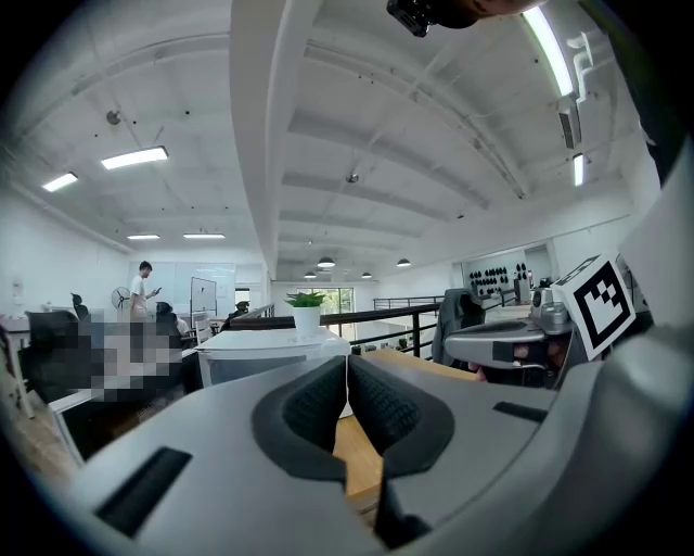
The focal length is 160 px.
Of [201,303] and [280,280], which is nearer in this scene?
[201,303]

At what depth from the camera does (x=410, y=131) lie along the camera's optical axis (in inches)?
85.60

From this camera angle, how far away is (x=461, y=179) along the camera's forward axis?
3300 millimetres

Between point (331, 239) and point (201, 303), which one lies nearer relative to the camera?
point (201, 303)

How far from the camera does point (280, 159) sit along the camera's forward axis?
2.729m

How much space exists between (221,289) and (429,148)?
715.7 cm

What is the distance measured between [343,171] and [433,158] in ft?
6.414

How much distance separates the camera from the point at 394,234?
6.226 metres

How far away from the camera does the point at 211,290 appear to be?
4596 millimetres

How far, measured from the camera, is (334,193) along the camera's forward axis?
4020 mm

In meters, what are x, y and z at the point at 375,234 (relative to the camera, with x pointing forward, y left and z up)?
(6.426, -1.150, 1.725)

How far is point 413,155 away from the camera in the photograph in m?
2.742

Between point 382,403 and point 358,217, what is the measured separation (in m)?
5.801

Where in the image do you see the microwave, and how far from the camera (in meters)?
(272, 351), 0.417 meters

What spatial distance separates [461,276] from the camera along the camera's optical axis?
6623 mm

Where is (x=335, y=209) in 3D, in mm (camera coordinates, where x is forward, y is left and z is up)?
(4794, 353, 2075)

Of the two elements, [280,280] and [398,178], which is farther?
[280,280]

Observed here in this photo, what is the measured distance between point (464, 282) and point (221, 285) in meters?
10.024
